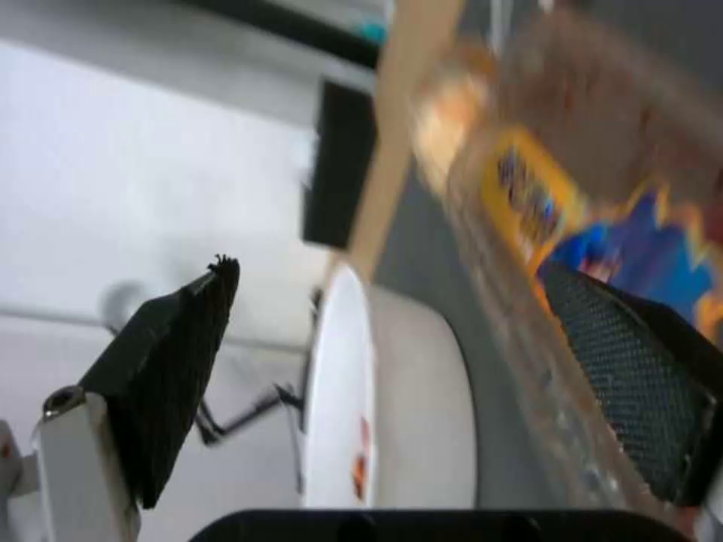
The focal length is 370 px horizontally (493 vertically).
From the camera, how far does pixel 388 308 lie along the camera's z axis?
0.282m

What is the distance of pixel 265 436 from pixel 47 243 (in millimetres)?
615

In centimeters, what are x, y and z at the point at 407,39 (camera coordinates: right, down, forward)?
(6.3, -24.7, 52.4)

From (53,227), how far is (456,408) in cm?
84.0

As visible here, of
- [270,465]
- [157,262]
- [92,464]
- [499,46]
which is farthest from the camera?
[270,465]

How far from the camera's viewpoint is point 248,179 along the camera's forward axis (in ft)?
2.415

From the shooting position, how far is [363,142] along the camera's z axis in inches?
24.35

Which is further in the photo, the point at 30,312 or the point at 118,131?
the point at 30,312

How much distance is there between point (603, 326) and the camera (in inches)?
3.65

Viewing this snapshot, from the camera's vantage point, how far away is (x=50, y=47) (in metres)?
0.556

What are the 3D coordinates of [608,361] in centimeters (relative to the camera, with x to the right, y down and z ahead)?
(6.1, 1.7, 9.0)

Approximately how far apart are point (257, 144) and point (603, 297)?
683mm

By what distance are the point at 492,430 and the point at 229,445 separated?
2.984 ft

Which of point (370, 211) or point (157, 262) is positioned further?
point (157, 262)

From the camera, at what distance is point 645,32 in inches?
7.11

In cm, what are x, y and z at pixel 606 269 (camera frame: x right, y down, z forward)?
(11.5, 0.1, 17.2)

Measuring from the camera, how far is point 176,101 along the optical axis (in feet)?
2.052

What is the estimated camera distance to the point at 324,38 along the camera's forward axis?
75.4 centimetres

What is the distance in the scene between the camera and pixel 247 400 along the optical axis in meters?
1.030

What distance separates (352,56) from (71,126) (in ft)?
1.730

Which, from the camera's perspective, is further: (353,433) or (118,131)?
(118,131)

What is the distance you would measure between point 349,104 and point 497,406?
507 millimetres

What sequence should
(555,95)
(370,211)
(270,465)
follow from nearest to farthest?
(555,95), (370,211), (270,465)
